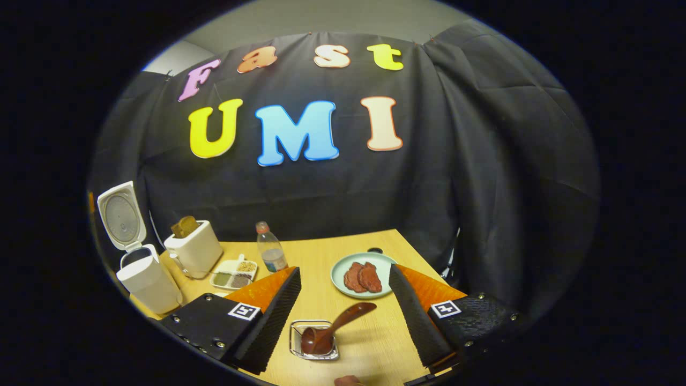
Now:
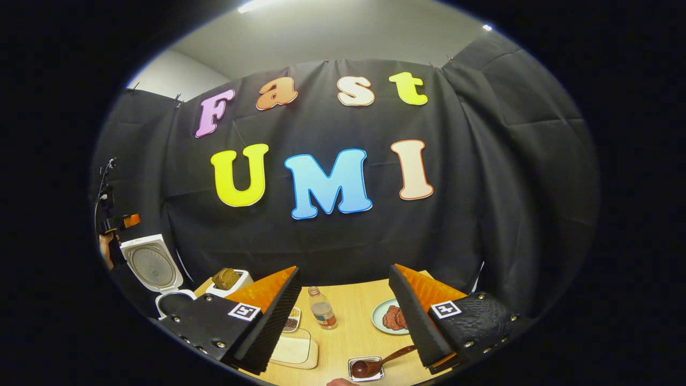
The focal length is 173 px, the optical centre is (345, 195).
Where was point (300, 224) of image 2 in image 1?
[266, 172]
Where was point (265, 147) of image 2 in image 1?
[239, 101]
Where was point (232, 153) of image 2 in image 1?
[209, 109]
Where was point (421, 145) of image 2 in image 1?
[392, 101]
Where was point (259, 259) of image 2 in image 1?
[225, 212]
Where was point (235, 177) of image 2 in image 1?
[208, 130]
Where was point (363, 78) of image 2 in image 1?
[341, 46]
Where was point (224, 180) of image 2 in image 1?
[198, 134]
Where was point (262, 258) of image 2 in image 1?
[228, 211]
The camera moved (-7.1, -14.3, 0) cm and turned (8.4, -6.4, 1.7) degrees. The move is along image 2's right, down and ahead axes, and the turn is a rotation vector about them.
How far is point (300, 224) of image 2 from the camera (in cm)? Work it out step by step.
Match in image 1: (266, 172)
Lens distortion: too large to triangulate
Depth ≈ 74.4 cm
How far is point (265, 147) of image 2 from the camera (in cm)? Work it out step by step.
Match in image 1: (239, 101)
Lens distortion: too large to triangulate
Depth ≈ 71.8 cm
